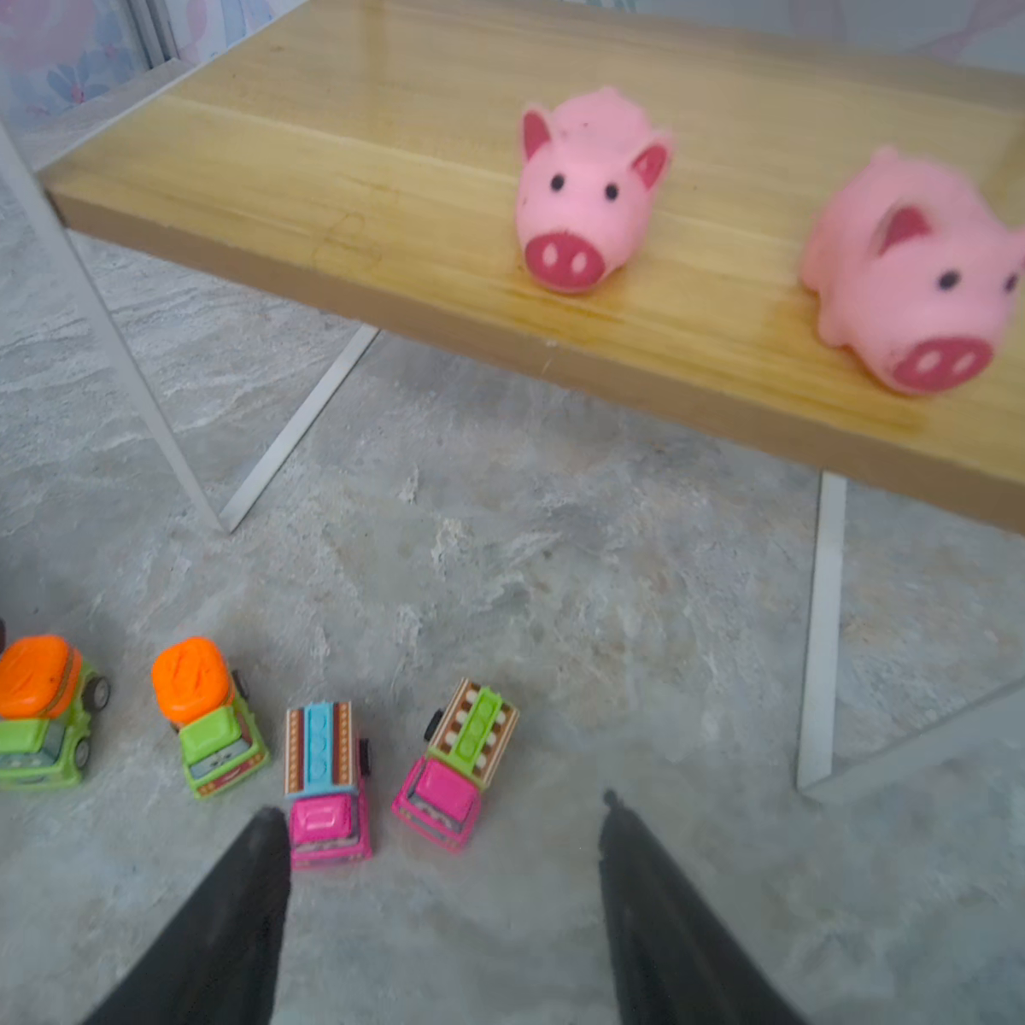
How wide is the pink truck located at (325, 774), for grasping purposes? 2.8 centimeters
